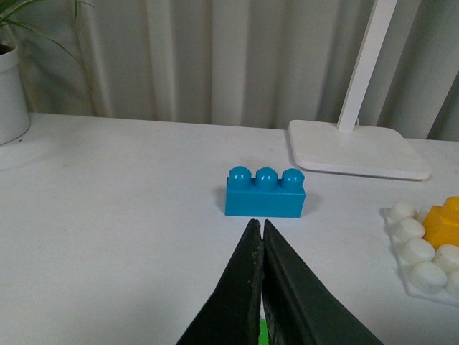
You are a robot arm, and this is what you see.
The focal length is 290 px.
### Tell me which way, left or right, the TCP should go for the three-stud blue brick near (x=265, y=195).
Right, as far as I can tell.

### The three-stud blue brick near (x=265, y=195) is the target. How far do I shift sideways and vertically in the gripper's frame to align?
Move 3.4cm to the right and 12.5cm down.

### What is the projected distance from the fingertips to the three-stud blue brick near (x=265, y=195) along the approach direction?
Approximately 20.7cm.

